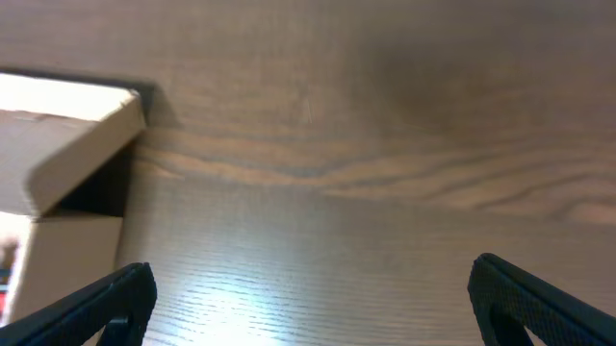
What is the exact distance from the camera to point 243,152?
314mm

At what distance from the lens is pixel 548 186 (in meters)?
0.283

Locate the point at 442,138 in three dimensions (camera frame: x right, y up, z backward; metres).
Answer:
(0.131, 0.031, -0.297)

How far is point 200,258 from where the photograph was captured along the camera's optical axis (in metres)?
0.307

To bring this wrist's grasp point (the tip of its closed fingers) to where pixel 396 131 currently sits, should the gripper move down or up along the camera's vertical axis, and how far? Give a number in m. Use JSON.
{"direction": "up", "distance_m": 0.074}

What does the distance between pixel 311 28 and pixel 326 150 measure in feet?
0.423

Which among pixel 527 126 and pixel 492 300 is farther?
pixel 527 126

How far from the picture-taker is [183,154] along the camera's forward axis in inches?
12.59

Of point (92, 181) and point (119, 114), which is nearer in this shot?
point (119, 114)

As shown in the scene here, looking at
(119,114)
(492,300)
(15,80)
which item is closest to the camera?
(492,300)

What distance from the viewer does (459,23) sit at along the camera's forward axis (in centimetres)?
30.7

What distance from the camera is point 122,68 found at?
1.104 feet

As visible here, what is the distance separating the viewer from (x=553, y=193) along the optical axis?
282 millimetres

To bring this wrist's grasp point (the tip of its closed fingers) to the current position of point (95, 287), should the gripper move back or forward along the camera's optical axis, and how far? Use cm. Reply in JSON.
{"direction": "back", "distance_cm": 2.1}

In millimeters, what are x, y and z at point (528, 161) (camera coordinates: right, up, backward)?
(207, 9, -287)

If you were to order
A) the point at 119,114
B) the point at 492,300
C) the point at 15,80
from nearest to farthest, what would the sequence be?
1. the point at 492,300
2. the point at 119,114
3. the point at 15,80

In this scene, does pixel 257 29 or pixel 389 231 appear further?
pixel 257 29

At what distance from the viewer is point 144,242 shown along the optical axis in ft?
1.030

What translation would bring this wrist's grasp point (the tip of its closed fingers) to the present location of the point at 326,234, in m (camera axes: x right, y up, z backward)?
(0.021, -0.024, -0.203)

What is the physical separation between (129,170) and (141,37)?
5.74 inches

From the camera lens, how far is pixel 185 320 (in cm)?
30.2

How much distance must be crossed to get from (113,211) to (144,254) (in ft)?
0.185

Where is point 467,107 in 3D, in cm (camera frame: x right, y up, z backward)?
(15.5, 6.2, -29.8)

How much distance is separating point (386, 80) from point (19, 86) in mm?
378

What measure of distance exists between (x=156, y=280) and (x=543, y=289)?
32.3cm

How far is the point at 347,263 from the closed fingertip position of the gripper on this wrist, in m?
0.208
